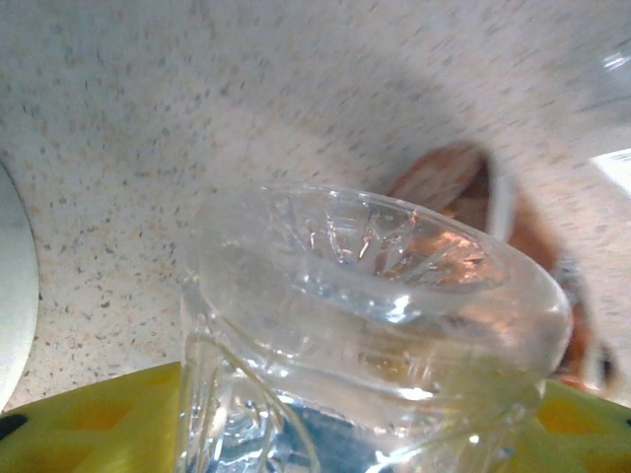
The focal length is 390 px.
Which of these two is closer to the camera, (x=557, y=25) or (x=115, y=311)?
(x=115, y=311)

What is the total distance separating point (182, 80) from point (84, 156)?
56 mm

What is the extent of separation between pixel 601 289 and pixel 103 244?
0.881 feet

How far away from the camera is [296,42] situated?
18.2 cm

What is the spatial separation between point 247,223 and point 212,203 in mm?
19

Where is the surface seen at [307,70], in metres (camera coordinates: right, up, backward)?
(-0.004, 0.080, -0.184)

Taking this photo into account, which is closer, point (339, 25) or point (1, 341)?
point (1, 341)

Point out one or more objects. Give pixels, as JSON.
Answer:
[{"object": "clear bottle", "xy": [375, 325]}]

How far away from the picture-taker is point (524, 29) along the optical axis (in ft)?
0.65

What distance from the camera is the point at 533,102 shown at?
203 mm

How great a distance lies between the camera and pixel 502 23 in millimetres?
197

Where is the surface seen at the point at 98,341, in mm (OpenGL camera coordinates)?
(-102, -50, -179)

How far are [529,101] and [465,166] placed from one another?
0.05m

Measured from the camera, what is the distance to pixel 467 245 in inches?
8.00

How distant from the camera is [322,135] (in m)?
0.19

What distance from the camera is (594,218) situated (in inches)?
8.46

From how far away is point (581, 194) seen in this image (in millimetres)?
212
